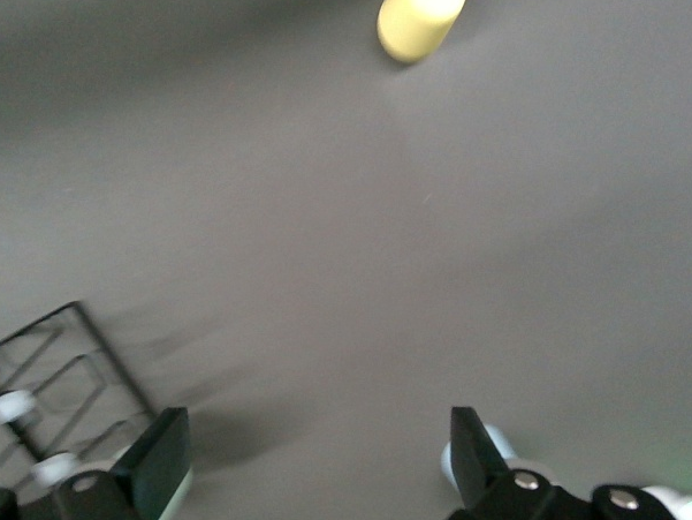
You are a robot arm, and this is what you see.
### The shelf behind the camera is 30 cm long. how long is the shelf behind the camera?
30 cm

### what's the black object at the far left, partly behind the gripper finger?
a wire rack

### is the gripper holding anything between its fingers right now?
No, there's nothing between the fingers.

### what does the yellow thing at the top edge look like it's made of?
It looks like smooth plastic.

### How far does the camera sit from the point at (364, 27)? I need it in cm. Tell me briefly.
The camera is 48.6 centimeters from the point at (364, 27).

